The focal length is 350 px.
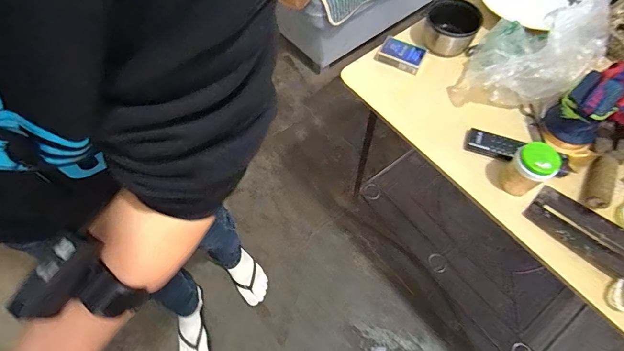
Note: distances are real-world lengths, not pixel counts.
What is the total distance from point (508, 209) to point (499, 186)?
43mm

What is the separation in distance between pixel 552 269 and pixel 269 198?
0.908m

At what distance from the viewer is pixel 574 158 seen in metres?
0.587

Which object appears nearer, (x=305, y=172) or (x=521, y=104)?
(x=521, y=104)

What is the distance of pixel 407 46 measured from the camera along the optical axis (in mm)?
695

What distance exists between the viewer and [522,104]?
633mm

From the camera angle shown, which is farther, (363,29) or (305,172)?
(363,29)

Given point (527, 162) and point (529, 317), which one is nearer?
point (527, 162)

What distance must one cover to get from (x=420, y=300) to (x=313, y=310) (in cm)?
33.5

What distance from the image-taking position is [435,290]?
1081mm

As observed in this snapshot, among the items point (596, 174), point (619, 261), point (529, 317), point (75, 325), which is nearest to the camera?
point (75, 325)

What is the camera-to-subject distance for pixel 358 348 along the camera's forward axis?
1030 millimetres

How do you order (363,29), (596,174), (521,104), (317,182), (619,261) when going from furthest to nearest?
(363,29)
(317,182)
(521,104)
(596,174)
(619,261)

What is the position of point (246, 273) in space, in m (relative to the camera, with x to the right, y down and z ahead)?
(-0.210, 0.315, 1.124)

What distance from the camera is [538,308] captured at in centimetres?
98.5

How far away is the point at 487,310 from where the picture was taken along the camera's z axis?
101.6 cm

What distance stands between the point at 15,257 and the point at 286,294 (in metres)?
0.938

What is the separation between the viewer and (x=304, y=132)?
1.400 metres

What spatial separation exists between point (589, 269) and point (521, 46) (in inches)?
14.25

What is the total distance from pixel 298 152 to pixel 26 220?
985 mm

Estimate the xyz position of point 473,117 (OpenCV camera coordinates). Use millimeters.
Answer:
(296, -106, 639)

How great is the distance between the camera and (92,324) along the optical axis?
296mm

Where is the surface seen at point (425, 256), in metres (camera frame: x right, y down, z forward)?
(0.353, 0.253, 1.090)
